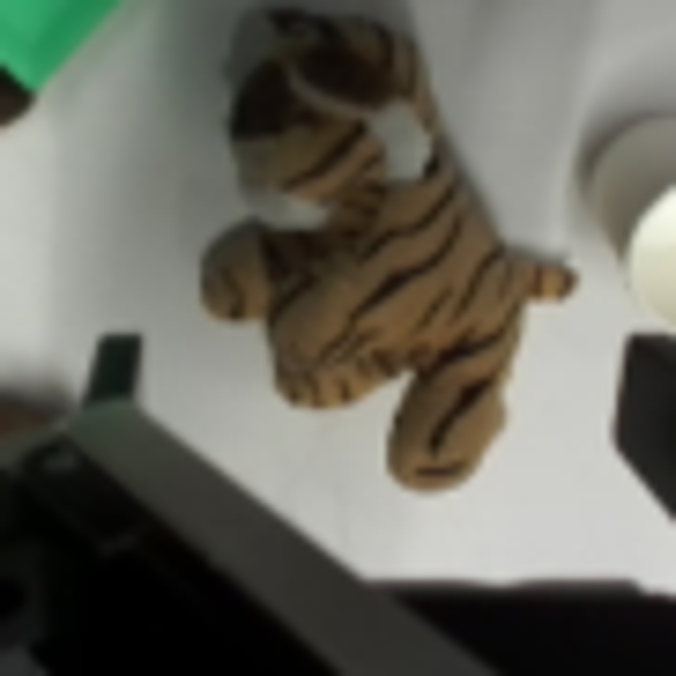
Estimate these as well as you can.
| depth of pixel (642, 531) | 38.8 centimetres. |
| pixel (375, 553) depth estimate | 37.7 centimetres. |
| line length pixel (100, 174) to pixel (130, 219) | 1.9 centimetres. |
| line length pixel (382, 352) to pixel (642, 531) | 17.0 centimetres. |
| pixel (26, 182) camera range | 28.5 centimetres. |
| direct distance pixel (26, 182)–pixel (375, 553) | 20.2 centimetres. |
